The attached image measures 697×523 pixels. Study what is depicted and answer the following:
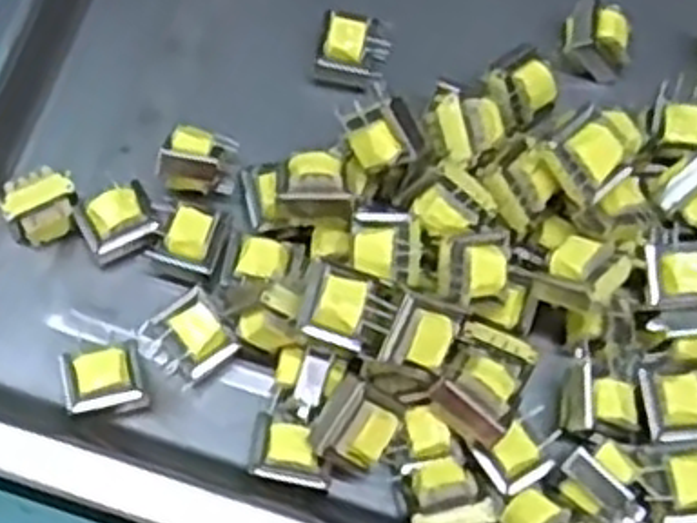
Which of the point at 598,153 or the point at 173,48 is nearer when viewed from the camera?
the point at 598,153

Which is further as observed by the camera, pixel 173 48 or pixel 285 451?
pixel 173 48

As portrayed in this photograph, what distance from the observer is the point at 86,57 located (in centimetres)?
30.9

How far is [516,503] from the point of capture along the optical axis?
26.5cm

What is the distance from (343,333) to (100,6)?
0.432 ft

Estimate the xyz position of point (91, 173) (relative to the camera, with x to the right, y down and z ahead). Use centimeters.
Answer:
(-7.3, -2.5, 30.4)

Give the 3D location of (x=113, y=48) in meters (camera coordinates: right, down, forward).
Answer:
(-0.068, -0.062, 0.311)

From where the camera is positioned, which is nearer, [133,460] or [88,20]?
[133,460]

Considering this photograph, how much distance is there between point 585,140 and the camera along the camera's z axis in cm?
26.8

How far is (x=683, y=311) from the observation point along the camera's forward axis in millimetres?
281

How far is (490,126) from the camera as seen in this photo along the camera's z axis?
0.286 metres

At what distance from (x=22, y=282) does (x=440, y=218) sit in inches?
4.49

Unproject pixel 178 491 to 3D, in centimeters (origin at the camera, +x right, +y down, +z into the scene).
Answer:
(-4.2, 5.7, 26.6)

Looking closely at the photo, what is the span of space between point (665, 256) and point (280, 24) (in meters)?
0.131

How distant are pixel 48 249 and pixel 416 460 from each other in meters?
0.114

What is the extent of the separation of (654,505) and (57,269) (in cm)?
16.5

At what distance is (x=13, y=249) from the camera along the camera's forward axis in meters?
0.291

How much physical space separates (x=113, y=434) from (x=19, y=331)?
4.0 centimetres

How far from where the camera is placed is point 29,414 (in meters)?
0.271

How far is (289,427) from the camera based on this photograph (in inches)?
10.47

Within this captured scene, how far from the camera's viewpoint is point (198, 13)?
322 mm
